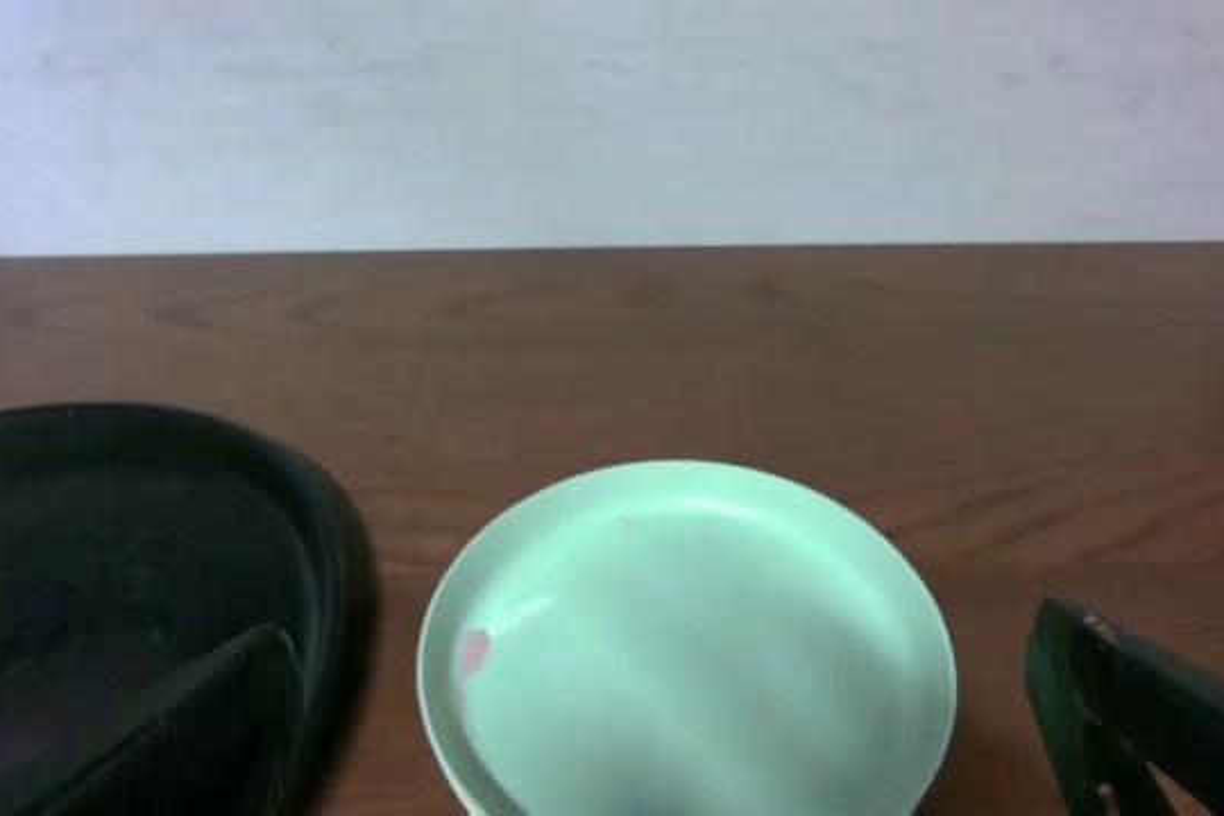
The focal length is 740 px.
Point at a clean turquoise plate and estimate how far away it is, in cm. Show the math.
Position in the image: (685, 660)
Edge pixels: (422, 639), (948, 639)
Size in pixels = 948 - 422 = 526 px
Physical size ~ 19.1 cm
Depth = focal length * physical size / size in pixels = 740 * 19.1 / 526 = 26.9 cm
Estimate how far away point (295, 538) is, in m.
0.337
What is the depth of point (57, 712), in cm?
26.4
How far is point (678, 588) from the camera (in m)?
0.311
